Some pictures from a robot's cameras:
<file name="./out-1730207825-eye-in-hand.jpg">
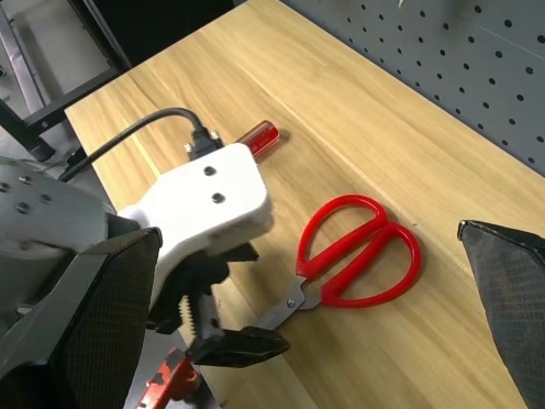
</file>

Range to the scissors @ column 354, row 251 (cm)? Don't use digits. Thirty-three centimetres.
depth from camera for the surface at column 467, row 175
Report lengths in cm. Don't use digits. Thirty-four centimetres.
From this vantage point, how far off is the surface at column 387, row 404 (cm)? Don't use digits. Twenty-seven centimetres.
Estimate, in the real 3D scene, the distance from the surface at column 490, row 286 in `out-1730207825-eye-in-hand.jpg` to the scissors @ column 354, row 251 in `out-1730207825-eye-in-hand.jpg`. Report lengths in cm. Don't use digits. Twenty-four centimetres.
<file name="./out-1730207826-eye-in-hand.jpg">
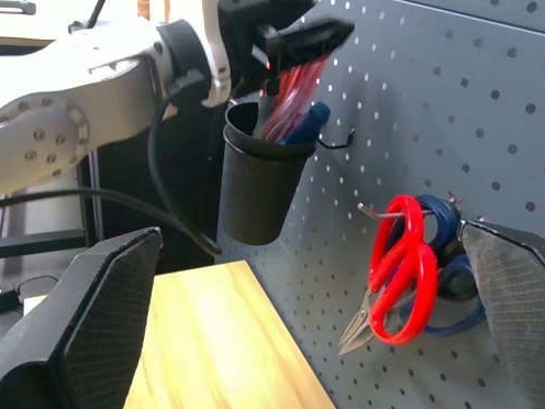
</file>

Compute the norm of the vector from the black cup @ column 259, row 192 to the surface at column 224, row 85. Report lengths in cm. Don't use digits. Thirteen centimetres.
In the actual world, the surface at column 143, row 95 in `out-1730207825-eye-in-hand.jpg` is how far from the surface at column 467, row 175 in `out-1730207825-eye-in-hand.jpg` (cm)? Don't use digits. Thirty-six centimetres.
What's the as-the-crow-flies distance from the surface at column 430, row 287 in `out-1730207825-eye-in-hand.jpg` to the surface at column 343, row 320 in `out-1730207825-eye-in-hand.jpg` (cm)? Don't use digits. Six centimetres.
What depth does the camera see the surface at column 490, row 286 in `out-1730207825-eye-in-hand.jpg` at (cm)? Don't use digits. Nine centimetres.
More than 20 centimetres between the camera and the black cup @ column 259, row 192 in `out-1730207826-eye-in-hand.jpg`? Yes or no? Yes.
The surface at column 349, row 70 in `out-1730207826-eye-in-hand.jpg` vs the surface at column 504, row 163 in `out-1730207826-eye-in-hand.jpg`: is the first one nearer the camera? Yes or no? No.
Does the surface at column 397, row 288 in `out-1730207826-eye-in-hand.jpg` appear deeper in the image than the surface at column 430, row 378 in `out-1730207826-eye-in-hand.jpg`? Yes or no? No.
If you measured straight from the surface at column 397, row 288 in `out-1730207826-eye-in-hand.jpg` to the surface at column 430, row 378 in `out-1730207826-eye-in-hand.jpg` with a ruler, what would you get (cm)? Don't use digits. Eleven centimetres.
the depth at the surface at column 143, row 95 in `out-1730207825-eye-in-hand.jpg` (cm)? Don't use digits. Fifty centimetres.
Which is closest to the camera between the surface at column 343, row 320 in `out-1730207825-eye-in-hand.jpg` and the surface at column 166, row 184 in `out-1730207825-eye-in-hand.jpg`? The surface at column 166, row 184 in `out-1730207825-eye-in-hand.jpg`.
